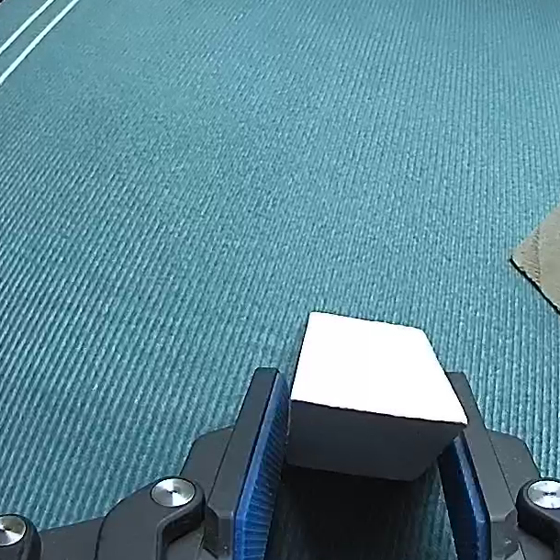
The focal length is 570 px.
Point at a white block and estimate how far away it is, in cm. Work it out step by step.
Location: (374, 397)
Edges: (291, 387), (465, 414)
Size in pixels = √((465 − 291)² + (414 − 387)²) = 176 px
Physical size ≈ 3.1 cm
Distance = focal length × physical size ÷ size in pixels = 570 × 3.1 ÷ 176 = 10.0 cm
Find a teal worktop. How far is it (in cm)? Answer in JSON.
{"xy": [190, 131], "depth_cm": 18.4}
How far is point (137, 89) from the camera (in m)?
0.20
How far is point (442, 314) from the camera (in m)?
0.15
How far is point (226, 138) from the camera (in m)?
0.18
